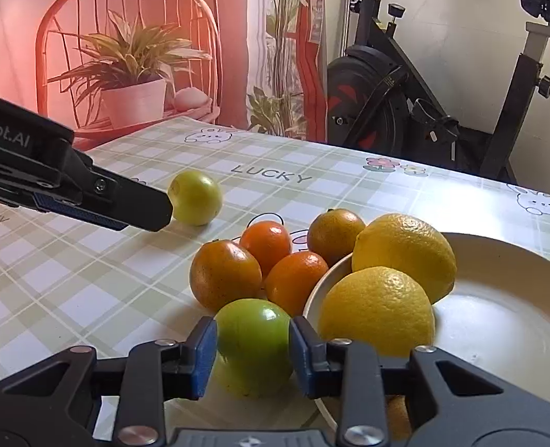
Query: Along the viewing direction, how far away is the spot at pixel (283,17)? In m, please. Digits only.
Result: 0.970
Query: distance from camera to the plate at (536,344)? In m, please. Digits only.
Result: 0.184
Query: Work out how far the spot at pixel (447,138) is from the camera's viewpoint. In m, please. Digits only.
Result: 0.807
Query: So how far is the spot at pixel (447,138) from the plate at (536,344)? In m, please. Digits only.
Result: 0.717
